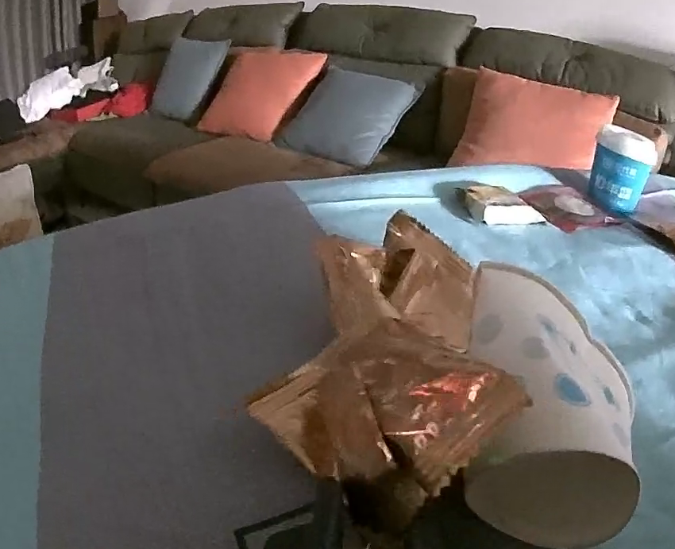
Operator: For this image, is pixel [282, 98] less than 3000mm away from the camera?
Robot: Yes
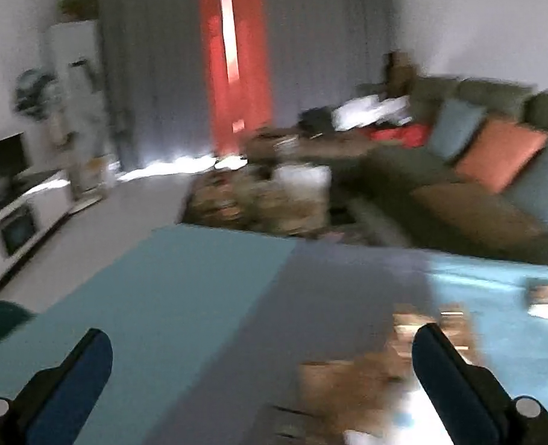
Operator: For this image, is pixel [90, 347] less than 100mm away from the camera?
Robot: Yes
